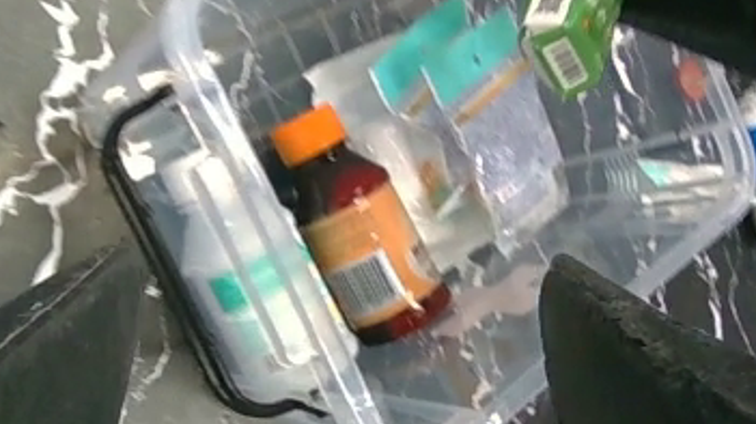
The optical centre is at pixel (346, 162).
> Find the displacement vector from the gripper fingertips to the small white bottle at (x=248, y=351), in m, with components along the camera axes, x right, y down, z forward.
(-0.036, 0.054, 0.175)
